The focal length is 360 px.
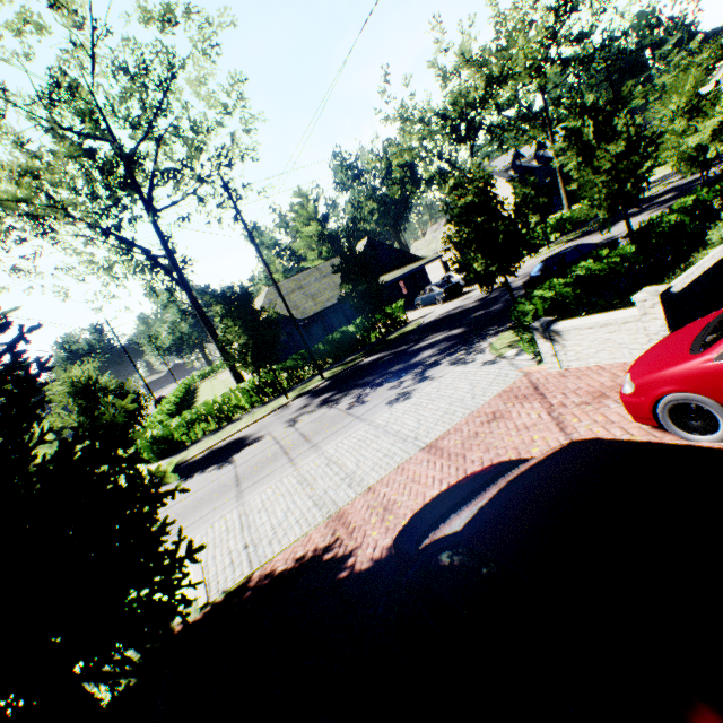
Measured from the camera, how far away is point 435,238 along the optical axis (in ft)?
148

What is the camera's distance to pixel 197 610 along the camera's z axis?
271 inches

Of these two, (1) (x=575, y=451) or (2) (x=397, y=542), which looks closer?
(1) (x=575, y=451)

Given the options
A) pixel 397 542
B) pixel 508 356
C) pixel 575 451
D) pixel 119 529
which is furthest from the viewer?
pixel 508 356

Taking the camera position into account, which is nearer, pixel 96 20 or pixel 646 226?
pixel 646 226

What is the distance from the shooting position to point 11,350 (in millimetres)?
4664

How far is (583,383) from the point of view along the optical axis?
25.1 ft

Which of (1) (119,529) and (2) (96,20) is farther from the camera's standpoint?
(2) (96,20)

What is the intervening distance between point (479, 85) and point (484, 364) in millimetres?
25635

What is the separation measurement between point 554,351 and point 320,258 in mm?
66644

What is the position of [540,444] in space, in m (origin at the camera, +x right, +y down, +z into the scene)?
(3.10, 1.44, 6.25)

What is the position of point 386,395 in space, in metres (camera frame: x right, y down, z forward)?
(0.96, 1.31, 13.70)

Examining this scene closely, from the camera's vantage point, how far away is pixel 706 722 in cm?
114

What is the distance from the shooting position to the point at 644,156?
14695 mm

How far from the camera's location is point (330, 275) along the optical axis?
125ft

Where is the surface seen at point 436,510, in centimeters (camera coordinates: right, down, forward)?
(83, 163, 398)

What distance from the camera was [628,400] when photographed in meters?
4.91

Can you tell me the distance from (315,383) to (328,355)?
3.56 metres

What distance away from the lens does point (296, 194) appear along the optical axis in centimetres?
6750

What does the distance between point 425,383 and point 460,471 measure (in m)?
6.41

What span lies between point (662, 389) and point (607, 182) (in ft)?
52.2

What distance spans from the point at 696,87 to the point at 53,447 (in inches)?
1162

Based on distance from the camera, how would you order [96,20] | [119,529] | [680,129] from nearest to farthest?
[119,529] → [96,20] → [680,129]
